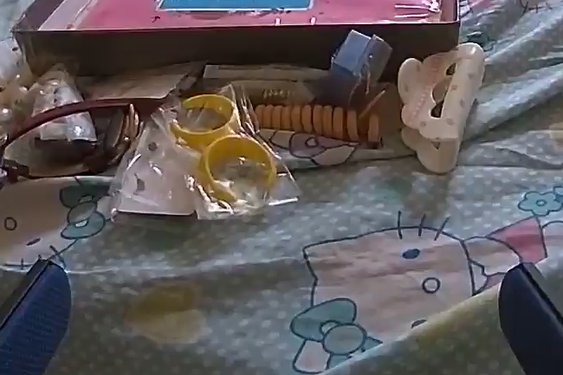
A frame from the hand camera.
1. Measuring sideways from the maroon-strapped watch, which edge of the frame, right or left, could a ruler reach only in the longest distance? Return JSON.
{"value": "right"}
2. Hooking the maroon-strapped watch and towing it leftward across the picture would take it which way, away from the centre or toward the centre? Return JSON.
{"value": "away from the centre"}
